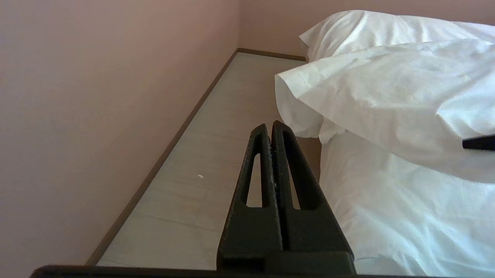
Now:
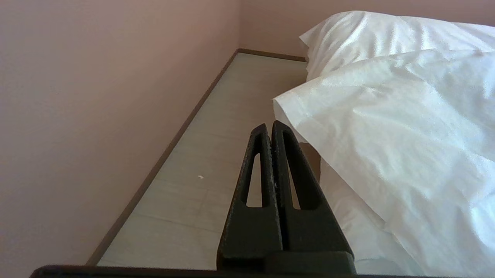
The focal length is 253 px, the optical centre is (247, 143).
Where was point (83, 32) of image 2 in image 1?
[83, 31]
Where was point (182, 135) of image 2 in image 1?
[182, 135]
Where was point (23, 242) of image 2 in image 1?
[23, 241]
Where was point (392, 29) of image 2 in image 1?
[392, 28]
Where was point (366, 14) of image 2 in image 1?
[365, 13]
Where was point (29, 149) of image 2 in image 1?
[29, 148]
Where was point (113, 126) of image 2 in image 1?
[113, 125]
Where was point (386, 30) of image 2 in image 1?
[385, 29]
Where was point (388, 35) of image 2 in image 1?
[388, 34]
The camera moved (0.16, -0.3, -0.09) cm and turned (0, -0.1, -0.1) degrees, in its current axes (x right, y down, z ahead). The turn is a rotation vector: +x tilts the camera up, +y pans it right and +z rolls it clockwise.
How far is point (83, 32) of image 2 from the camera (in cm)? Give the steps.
Match in image 1: (83, 31)
Lens distortion: small
Without the rotation = (83, 31) rotated by (0, 0.1, 0.1) degrees = (84, 31)
Disparity in x = 84 - 83 = 1 px, too small to triangulate
Estimated depth ≈ 65.1 cm
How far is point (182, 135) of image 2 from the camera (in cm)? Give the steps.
Match in image 1: (182, 135)
Lens distortion: small
Without the rotation = (182, 135) rotated by (0, 0.1, 0.1) degrees = (182, 135)
Disparity in x = 182 - 182 = 0 px, too small to triangulate
Estimated depth ≈ 143.1 cm
